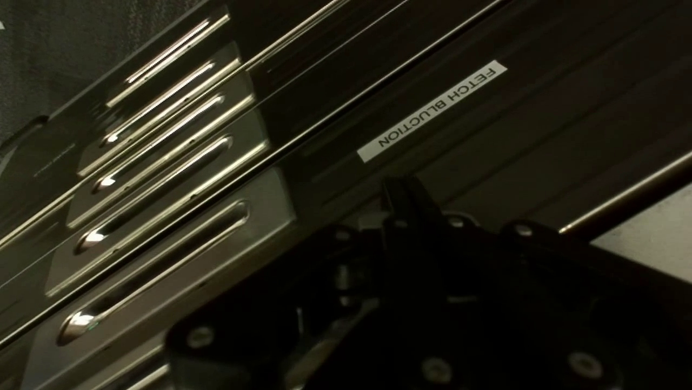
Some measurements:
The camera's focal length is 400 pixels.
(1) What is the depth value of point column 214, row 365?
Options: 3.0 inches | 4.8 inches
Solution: 3.0 inches
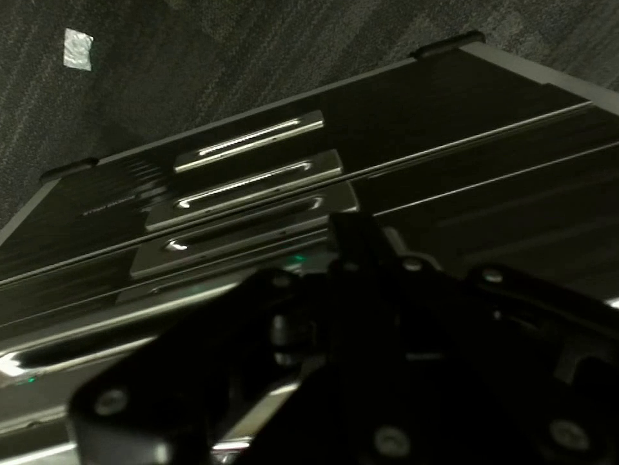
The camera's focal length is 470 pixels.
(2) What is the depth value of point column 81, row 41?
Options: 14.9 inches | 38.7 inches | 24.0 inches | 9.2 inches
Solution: 38.7 inches
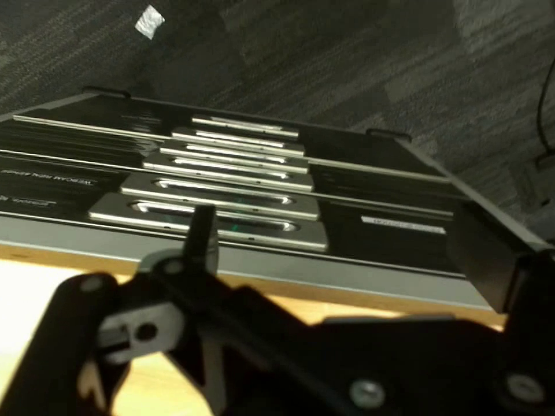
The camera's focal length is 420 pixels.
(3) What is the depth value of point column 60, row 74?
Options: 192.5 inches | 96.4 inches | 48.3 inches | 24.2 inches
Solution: 48.3 inches
